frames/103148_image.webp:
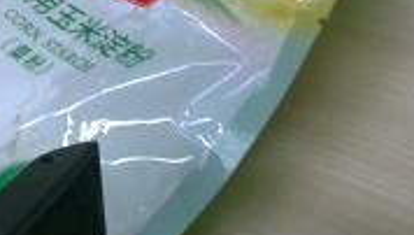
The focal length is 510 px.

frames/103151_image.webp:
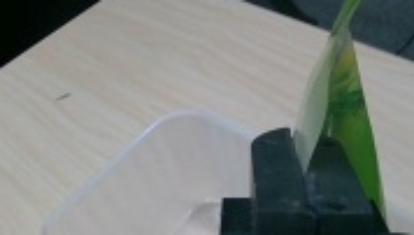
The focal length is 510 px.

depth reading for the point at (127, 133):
0.475m.
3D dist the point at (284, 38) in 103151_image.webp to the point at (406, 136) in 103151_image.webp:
0.176m.
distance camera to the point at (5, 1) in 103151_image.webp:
0.939m.
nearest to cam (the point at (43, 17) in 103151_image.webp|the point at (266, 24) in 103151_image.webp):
The point at (266, 24) in 103151_image.webp.
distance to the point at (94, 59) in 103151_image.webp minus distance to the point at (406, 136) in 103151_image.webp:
0.165m.
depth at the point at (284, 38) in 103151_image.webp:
0.525m.
